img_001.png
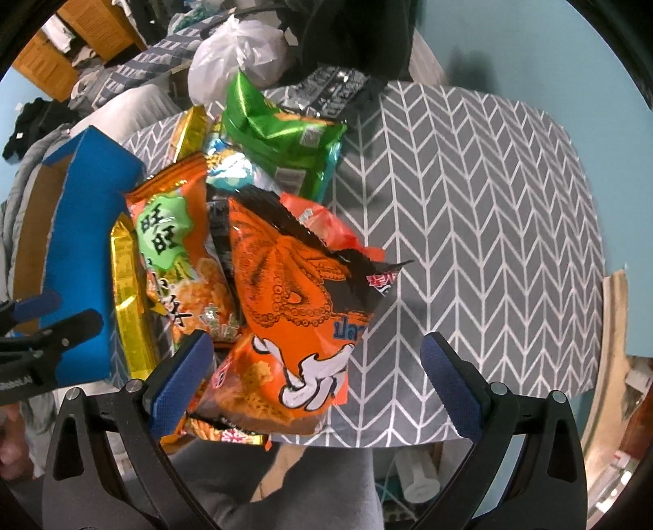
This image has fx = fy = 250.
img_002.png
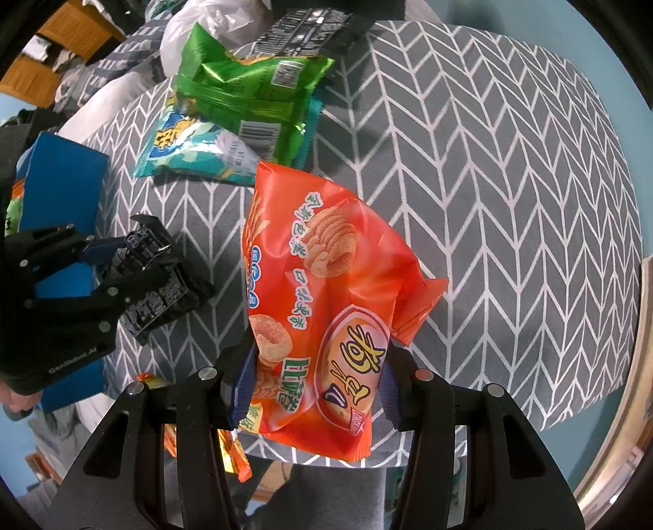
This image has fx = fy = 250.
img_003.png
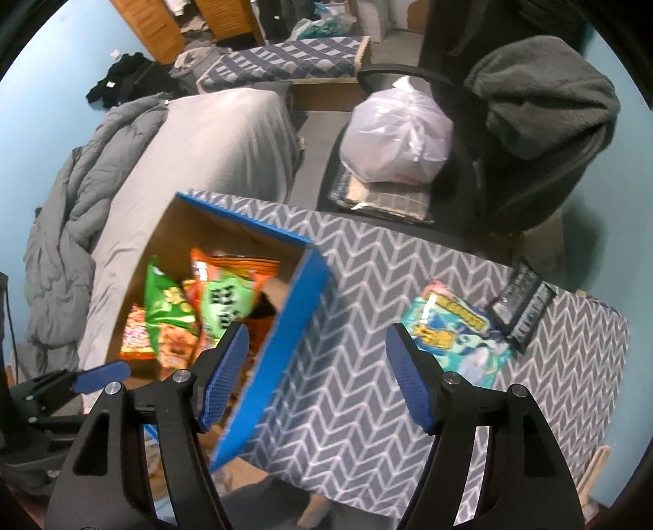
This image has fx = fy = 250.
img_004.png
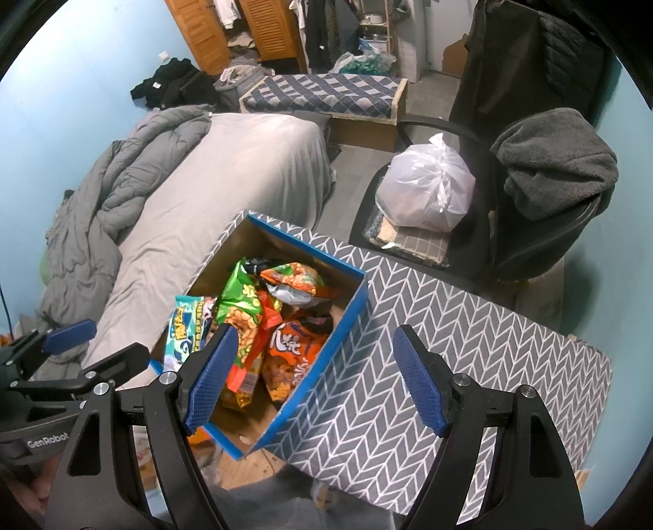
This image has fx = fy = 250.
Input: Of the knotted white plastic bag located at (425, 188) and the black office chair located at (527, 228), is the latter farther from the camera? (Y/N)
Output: N
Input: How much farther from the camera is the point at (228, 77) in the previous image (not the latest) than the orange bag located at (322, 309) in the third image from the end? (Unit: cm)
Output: 112.0
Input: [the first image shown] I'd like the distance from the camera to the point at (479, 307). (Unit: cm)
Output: 17.9
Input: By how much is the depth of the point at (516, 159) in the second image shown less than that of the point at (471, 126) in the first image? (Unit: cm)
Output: 3.5
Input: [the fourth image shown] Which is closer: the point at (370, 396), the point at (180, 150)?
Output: point at (370, 396)
